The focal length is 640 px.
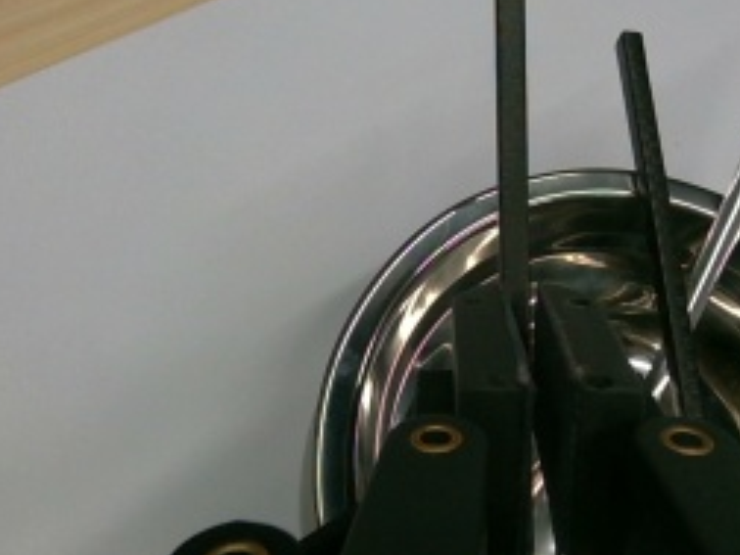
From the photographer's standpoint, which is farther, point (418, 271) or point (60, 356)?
point (60, 356)

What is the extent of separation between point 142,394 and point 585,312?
0.439ft

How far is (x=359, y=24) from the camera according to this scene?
245 mm

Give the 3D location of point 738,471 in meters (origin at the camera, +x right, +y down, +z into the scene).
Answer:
(0.038, 0.020, 0.060)

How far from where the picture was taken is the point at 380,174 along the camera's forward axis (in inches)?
8.46

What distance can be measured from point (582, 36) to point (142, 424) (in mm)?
207

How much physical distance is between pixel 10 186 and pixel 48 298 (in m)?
0.042

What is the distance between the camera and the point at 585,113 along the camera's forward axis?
227 millimetres

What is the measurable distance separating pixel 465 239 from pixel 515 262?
48mm

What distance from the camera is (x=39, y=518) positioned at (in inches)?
6.69

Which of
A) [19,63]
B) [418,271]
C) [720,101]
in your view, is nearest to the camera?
[418,271]

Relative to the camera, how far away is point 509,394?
7.4 cm

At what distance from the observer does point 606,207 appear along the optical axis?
152 mm

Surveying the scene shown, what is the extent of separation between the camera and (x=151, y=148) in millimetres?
221

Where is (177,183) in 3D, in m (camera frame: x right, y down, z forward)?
(-0.060, -0.030, 0.214)

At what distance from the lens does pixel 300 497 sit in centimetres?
16.9

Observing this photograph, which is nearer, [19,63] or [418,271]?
[418,271]
